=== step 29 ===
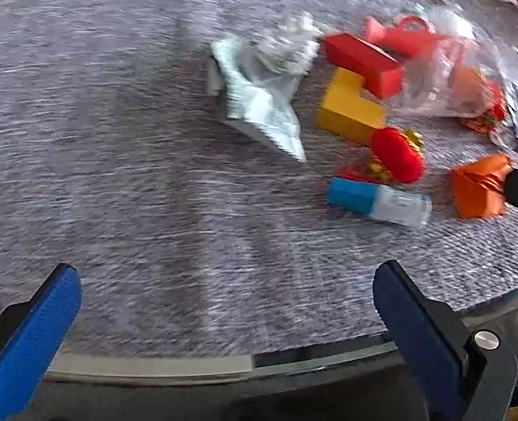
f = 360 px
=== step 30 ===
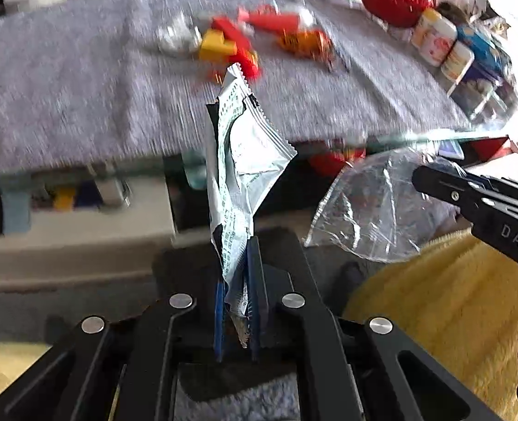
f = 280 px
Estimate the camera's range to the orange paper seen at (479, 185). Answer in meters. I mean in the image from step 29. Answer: The distance between the lens and the orange paper seen at (479, 185) is 0.19 metres.
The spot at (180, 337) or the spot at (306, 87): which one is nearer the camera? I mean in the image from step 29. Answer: Of the spot at (180, 337) and the spot at (306, 87), the one in front from the camera's view is the spot at (180, 337).
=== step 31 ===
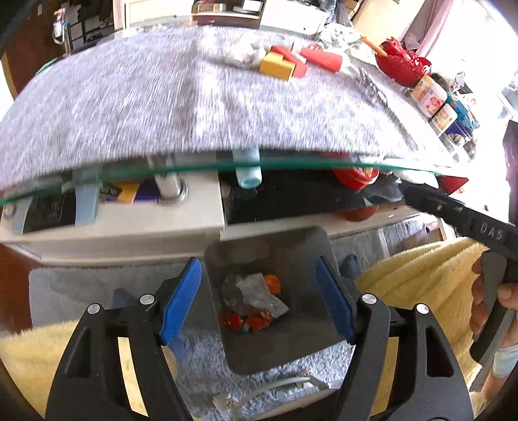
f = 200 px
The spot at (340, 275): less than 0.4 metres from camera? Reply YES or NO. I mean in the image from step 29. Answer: YES
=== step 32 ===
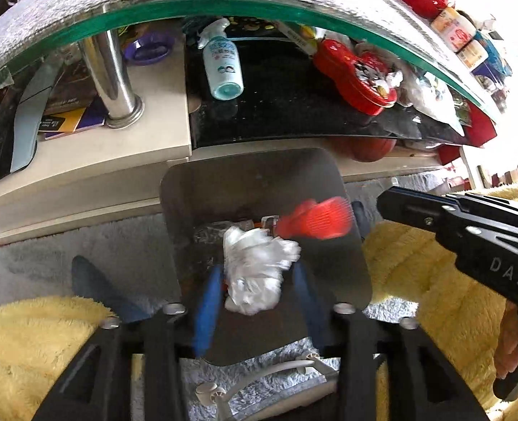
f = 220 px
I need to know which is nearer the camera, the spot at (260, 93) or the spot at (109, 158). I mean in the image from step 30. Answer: Out of the spot at (260, 93) and the spot at (109, 158), closest to the camera is the spot at (109, 158).
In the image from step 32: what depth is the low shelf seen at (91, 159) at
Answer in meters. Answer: From where the picture was taken, the low shelf seen at (91, 159) is about 0.18 metres away.
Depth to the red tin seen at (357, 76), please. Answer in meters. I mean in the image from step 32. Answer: The red tin seen at (357, 76) appears at a camera distance of 0.27 metres.
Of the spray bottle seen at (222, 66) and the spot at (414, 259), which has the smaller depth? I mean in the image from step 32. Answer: When the spray bottle seen at (222, 66) and the spot at (414, 259) are compared by distance to the camera, the closer is the spray bottle seen at (222, 66).
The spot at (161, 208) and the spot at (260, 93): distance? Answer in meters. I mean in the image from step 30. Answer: Going straight from the spot at (161, 208) to the spot at (260, 93) covers 0.20 metres.
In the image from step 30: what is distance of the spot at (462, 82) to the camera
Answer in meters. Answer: From where the picture was taken, the spot at (462, 82) is about 0.47 metres away.
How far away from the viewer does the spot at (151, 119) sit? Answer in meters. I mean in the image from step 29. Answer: The camera depth at the spot at (151, 119) is 0.22 metres.
